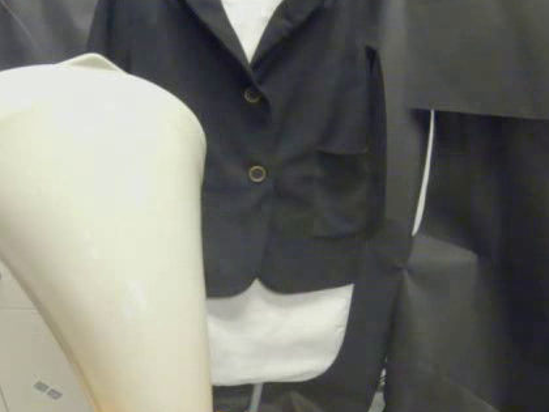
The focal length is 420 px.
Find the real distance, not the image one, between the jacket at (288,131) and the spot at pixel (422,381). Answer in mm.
Roughly 1060 millimetres in a straight line.
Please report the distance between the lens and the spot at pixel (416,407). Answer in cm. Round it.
Around 119 centimetres.
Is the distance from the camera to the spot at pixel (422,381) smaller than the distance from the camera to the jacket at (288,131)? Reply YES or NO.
NO
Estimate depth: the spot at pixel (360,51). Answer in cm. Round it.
Around 64 centimetres.
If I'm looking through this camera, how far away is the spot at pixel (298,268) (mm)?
The depth is 642 millimetres.
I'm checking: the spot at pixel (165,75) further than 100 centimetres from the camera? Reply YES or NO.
NO
